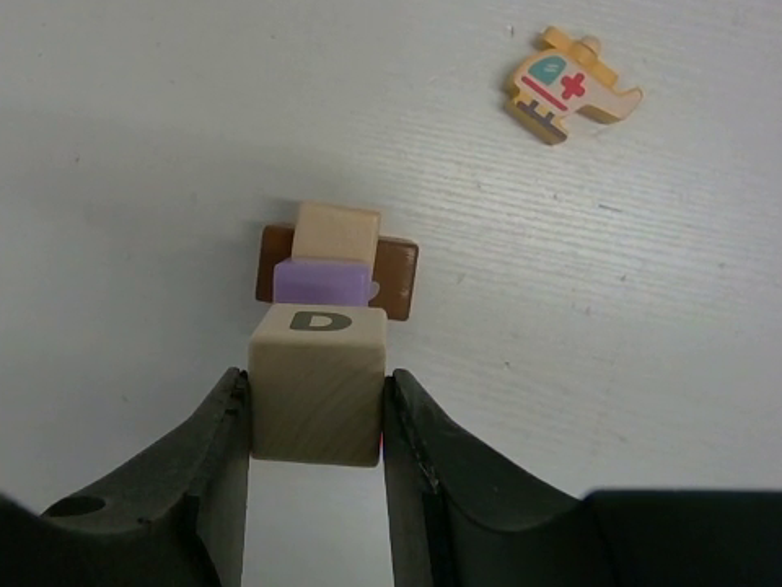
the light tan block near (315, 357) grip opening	2.9 centimetres
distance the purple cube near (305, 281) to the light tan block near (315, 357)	7.3 centimetres
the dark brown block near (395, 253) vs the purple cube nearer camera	the purple cube
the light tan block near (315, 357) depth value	13.7 centimetres
